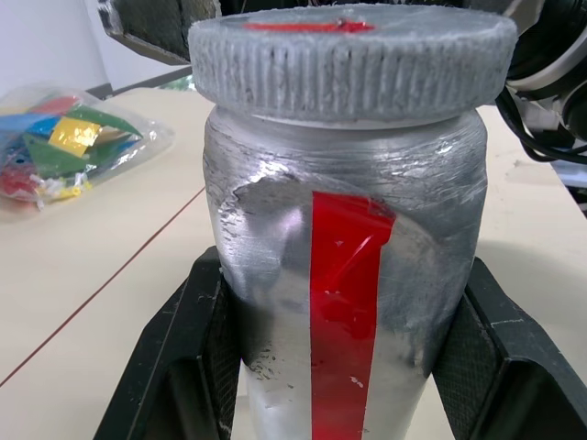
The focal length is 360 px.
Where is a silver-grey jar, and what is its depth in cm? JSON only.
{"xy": [339, 276], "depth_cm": 5.8}
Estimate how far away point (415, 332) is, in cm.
6.4
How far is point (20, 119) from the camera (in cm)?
36.9
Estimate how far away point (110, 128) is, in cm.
38.8
